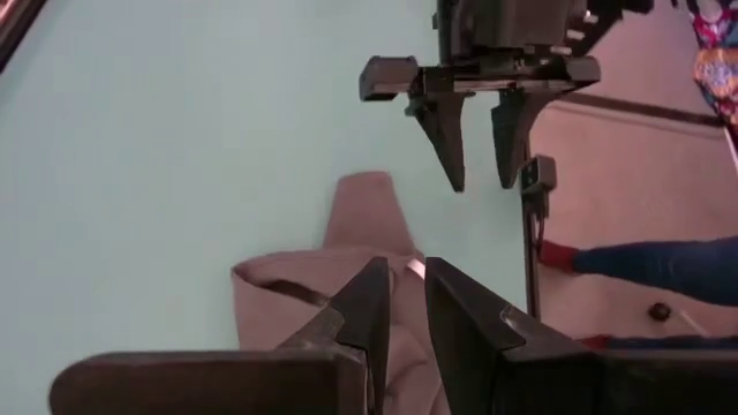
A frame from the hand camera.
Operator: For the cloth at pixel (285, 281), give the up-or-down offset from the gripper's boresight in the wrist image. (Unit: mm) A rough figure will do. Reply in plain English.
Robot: Shift 163 mm down to line up.
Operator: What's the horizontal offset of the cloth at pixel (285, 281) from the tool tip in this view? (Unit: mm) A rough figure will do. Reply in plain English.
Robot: It comes to 109 mm left.
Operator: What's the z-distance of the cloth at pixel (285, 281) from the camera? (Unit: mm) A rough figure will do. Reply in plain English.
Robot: Its depth is about 422 mm.
